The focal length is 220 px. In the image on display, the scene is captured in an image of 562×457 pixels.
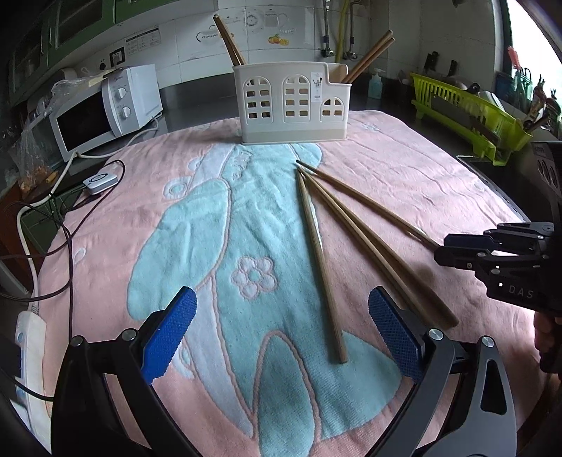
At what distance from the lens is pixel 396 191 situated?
0.25 m

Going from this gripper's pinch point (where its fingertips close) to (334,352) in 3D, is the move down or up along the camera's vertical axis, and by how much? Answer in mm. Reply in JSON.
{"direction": "down", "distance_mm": 49}

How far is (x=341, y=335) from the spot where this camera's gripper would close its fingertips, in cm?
5.6

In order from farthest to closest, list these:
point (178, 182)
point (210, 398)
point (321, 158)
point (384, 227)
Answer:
point (321, 158)
point (178, 182)
point (384, 227)
point (210, 398)

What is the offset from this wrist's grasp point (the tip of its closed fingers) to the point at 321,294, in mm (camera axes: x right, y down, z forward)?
(29, 16, 27)

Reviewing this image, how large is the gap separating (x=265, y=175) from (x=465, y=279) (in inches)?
10.41

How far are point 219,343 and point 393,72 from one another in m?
1.26

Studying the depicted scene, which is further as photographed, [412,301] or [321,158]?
[321,158]

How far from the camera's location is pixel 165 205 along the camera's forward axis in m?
0.24

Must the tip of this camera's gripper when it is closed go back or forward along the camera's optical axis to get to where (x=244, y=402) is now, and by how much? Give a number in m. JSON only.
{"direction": "back", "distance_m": 0.029}

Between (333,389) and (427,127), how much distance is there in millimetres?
789

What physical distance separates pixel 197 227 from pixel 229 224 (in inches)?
1.41

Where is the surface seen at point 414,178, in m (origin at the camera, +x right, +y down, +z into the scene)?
(0.195, -0.072, 0.275)

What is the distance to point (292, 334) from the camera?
0.449 ft

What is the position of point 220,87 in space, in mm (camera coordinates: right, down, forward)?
(-300, -664, 838)

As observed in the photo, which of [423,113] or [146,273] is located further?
[423,113]

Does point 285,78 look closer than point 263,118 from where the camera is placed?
Yes

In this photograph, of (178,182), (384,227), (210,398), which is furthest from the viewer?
(178,182)

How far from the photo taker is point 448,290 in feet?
0.48

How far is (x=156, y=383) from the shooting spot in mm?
103

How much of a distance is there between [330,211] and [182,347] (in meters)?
0.19

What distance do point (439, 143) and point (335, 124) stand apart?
35.3 centimetres

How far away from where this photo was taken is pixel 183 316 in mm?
95

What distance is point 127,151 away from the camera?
1.362ft

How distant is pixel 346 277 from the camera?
167 millimetres

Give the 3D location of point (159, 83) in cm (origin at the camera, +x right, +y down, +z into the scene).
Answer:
(-59.5, -68.8, 74.0)

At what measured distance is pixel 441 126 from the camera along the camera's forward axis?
570mm
